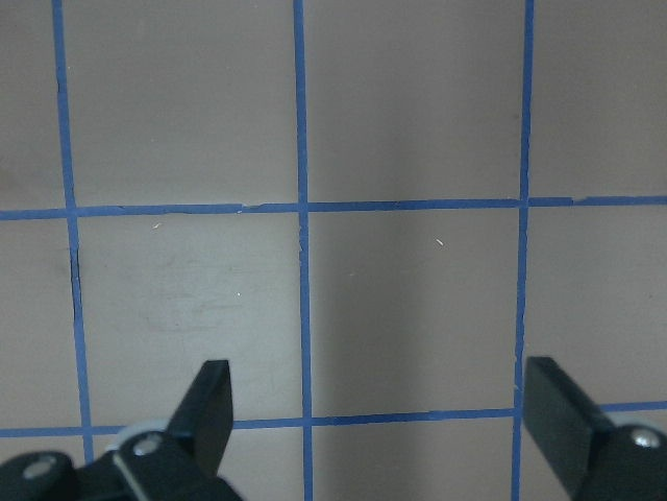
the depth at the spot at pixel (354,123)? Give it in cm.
51.1 cm.
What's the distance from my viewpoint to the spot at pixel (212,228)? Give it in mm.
515 mm.
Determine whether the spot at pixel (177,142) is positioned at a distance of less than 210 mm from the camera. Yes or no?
No.
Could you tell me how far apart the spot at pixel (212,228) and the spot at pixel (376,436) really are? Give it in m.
0.295 m.
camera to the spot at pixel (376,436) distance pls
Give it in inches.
21.7 in.
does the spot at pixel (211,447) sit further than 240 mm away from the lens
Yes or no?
No.
